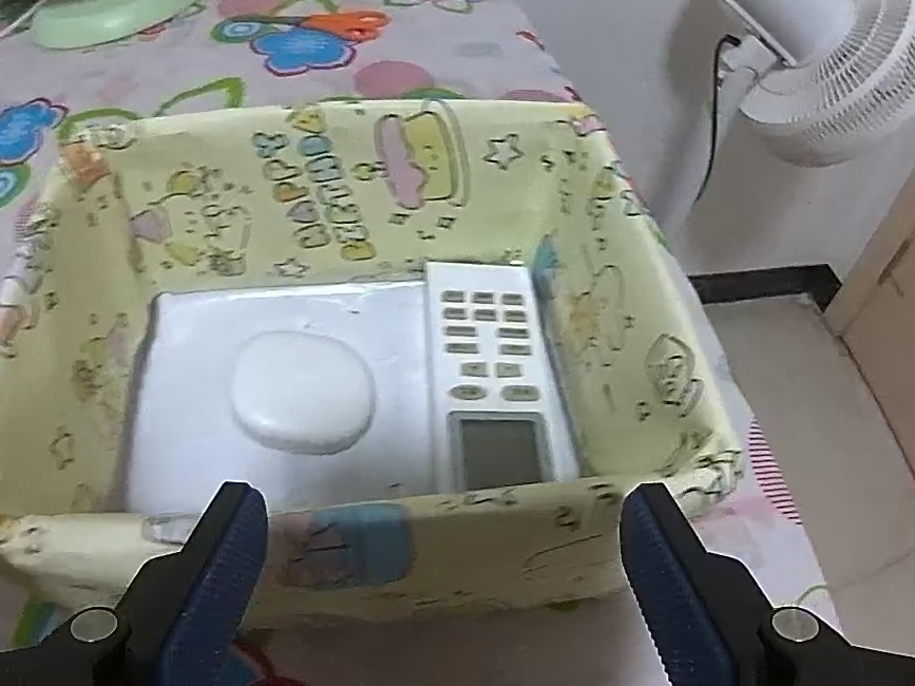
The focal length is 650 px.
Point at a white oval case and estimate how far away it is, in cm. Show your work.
Position in the image: (303, 393)
Opposite edges: (231, 382), (376, 403)
Size in pixels = √((376 - 231)² + (403 - 382)²) = 147 px
Actual size ≈ 5.4 cm
Depth = focal length × actual size / size in pixels = 650 × 5.4 / 147 = 23.9 cm
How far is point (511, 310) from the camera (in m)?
0.255
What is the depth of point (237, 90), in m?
0.398
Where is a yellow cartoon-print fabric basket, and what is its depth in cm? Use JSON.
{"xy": [340, 197], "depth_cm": 24.3}
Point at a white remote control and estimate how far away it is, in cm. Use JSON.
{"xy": [494, 387], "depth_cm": 23.2}
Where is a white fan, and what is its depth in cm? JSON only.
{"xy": [826, 50], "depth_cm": 54.6}
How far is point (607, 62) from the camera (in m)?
0.763
